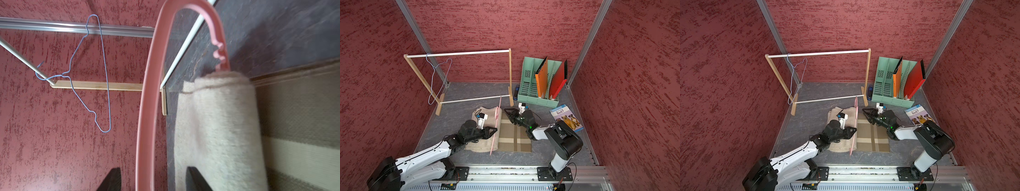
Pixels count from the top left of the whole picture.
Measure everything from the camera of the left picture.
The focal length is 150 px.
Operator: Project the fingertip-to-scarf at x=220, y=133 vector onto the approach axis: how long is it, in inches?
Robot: 2.6
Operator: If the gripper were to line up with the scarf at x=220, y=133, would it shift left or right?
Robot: right
